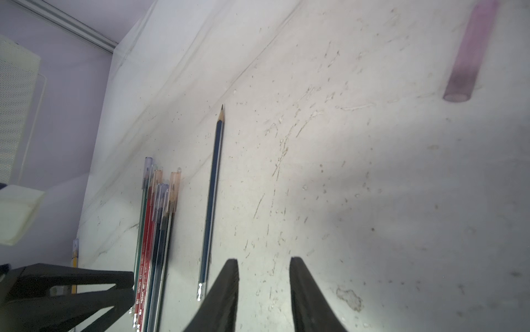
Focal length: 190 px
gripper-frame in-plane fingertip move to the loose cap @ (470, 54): 10.5 centimetres right; 9.1 centimetres up
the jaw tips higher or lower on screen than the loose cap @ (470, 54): lower
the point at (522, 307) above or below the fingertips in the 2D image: below
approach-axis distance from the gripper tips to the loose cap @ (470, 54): 4.5 centimetres
